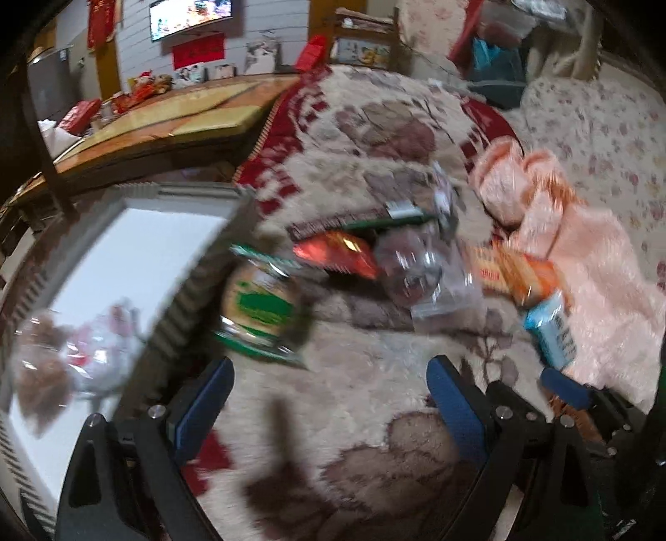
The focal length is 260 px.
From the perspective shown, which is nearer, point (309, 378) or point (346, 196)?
point (309, 378)

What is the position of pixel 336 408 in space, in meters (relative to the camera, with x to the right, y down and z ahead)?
(0.004, 0.073, 0.142)

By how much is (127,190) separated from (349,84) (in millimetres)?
423

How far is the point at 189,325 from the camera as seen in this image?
0.147m

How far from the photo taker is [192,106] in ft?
1.823

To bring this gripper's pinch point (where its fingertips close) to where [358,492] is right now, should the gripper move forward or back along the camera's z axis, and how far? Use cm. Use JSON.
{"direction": "back", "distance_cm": 2.1}

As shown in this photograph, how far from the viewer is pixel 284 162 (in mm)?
321

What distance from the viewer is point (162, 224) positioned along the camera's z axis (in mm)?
222

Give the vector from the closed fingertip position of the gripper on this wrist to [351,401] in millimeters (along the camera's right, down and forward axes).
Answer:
(14, 35, 14)

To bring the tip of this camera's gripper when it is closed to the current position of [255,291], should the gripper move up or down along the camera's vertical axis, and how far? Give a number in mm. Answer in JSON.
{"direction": "up", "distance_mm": 32}

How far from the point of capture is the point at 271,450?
0.123 metres

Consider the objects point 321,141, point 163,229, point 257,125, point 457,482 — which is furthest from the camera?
point 257,125

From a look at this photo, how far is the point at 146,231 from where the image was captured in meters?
0.217

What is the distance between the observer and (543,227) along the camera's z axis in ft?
0.773

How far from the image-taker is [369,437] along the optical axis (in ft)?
0.428

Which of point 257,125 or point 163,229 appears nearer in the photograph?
point 163,229

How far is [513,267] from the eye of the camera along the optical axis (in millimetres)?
186

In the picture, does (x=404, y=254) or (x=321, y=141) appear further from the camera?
(x=321, y=141)

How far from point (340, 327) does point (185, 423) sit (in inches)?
4.90

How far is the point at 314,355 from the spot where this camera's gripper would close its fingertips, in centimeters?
3.5

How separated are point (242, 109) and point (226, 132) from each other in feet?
0.425

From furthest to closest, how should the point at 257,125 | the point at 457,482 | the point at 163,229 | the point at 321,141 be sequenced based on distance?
1. the point at 257,125
2. the point at 321,141
3. the point at 163,229
4. the point at 457,482

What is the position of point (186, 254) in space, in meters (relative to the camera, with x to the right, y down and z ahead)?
(-0.124, -0.028, 0.196)

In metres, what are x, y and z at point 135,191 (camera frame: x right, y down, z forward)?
(-0.230, -0.112, 0.222)

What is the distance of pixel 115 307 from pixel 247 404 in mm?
121

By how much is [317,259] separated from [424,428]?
0.414 feet

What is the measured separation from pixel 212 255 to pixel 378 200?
19.5 centimetres
